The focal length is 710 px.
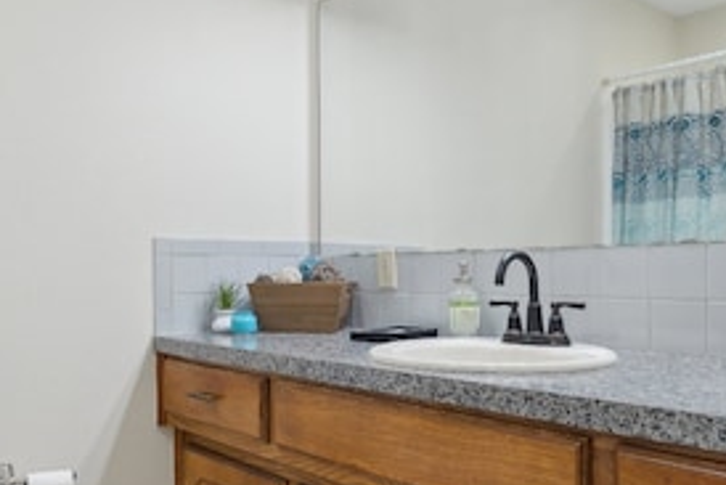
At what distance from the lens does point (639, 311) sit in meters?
1.58

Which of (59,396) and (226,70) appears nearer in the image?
(59,396)

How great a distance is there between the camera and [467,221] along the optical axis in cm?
200

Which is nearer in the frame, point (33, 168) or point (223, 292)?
point (33, 168)

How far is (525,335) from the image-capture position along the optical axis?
1595 millimetres

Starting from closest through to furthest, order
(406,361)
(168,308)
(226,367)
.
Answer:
(406,361)
(226,367)
(168,308)

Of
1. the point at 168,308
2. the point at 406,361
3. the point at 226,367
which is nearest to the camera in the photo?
the point at 406,361

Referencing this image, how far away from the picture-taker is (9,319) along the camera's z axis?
1723 mm

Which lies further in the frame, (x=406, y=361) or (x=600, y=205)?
(x=600, y=205)

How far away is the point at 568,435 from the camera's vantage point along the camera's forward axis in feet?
3.28

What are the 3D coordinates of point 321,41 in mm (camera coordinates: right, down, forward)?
(-144, -673, 2429)

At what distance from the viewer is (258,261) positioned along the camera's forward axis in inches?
88.5

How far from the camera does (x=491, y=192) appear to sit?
76.6 inches

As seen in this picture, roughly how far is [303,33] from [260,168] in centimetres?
51

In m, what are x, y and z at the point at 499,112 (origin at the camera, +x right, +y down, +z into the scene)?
(0.36, -0.35, 1.96)

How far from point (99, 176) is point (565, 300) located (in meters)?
1.25

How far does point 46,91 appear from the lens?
71.5 inches

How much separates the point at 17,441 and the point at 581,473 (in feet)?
4.60

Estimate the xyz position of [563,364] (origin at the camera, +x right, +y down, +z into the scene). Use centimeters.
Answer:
(34, 21, 124)

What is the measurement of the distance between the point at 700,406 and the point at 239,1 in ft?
6.12

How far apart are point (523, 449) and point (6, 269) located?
1.33 m

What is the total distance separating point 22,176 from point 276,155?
81 cm

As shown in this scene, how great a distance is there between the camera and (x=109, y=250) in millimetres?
1907
